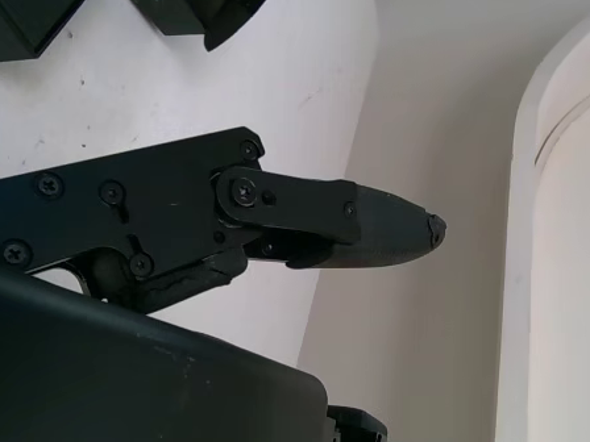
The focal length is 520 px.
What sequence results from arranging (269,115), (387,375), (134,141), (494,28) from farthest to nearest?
(494,28)
(387,375)
(269,115)
(134,141)

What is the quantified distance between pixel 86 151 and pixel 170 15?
4.12 inches

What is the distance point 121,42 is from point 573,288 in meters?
0.81

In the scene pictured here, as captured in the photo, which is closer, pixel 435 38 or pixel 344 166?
pixel 344 166

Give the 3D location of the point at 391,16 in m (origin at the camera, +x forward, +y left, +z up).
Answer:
(1.299, -0.236, 0.501)

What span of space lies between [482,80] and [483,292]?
0.49 m

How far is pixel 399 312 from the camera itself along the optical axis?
0.95 meters

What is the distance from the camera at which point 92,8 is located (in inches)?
11.93

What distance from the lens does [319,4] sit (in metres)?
0.66

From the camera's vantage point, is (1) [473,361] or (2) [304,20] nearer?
(2) [304,20]

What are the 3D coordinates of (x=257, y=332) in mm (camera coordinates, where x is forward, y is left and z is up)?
(556, 41, -121)

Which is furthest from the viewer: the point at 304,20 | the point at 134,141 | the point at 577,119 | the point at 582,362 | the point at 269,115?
the point at 577,119

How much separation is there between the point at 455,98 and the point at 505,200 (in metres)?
0.28

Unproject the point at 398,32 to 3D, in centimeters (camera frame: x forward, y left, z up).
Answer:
(127.4, -24.8, 45.4)

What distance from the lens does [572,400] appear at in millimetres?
765

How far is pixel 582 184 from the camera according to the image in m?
0.95

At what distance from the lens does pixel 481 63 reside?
115.4 cm

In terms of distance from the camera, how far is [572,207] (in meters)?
0.93

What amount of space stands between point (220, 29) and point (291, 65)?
0.25 metres

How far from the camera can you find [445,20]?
48.65 inches

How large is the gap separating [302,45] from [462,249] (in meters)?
0.54

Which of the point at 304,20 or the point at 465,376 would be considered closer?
the point at 304,20

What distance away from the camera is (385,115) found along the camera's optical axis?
1195 mm
